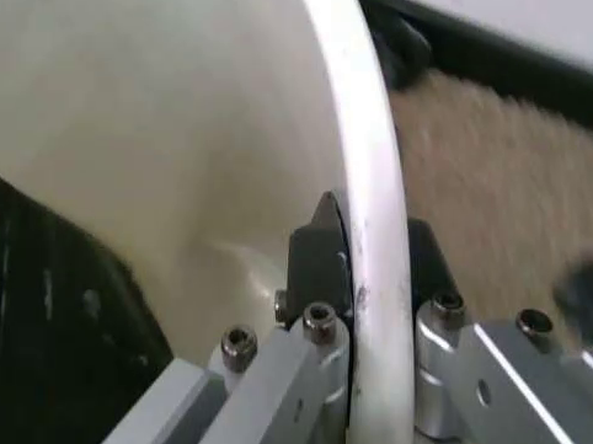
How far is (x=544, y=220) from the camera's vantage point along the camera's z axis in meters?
0.34

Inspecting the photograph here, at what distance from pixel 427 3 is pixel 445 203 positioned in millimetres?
133

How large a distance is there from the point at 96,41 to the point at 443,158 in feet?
0.95

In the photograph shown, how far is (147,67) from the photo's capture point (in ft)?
0.59

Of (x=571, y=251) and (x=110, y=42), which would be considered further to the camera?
(x=571, y=251)

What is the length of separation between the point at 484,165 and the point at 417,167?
59 mm

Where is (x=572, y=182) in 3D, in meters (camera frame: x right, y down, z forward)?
(0.242, -0.026, 0.339)

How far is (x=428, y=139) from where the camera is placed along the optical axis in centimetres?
36.7

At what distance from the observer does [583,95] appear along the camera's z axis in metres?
0.33

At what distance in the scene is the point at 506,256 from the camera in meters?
0.33

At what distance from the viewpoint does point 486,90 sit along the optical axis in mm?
369

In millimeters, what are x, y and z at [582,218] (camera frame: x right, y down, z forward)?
(244, -2, 331)

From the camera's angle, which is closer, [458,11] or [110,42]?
[110,42]

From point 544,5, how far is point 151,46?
28.4cm

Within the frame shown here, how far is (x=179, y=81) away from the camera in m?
0.18

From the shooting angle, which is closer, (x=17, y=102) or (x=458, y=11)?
(x=17, y=102)

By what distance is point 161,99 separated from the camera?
18.9cm

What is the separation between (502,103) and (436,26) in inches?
3.31

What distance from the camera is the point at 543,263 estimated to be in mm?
328

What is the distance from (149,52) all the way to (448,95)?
291 mm

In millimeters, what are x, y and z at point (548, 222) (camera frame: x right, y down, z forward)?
(216, 0, 335)
